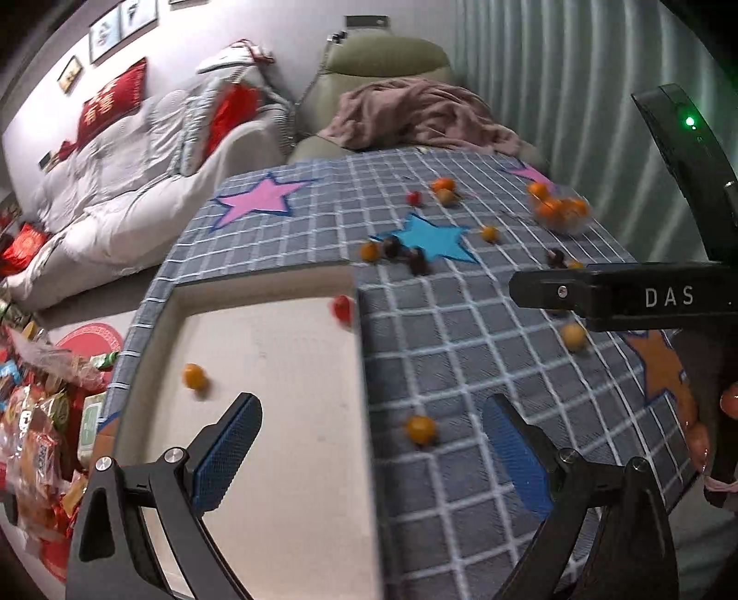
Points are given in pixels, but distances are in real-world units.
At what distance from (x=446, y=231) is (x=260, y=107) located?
4.773ft

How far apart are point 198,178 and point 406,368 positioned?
3.509 feet

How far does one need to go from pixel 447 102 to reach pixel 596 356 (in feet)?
3.23

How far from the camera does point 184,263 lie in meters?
0.35

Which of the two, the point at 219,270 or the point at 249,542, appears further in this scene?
the point at 219,270

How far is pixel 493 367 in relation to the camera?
22.5 centimetres

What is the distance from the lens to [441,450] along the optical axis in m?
0.18

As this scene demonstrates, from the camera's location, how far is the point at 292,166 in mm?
578

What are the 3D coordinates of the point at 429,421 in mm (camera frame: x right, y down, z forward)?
(39, 73, 186)

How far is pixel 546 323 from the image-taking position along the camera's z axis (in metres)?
0.25

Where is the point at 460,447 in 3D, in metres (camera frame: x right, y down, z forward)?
(0.063, 0.094, 0.183)

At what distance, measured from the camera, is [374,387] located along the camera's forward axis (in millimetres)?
219

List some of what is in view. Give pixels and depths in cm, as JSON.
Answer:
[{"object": "white tray", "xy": [276, 393], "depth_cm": 21.4}, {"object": "orange fruit", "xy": [193, 375], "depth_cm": 20.5}]

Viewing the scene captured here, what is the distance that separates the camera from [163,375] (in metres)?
0.22

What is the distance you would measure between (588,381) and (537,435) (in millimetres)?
198

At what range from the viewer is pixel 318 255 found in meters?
0.34

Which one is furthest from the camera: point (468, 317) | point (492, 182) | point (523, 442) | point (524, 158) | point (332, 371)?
point (524, 158)

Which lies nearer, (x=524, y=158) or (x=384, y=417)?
(x=384, y=417)
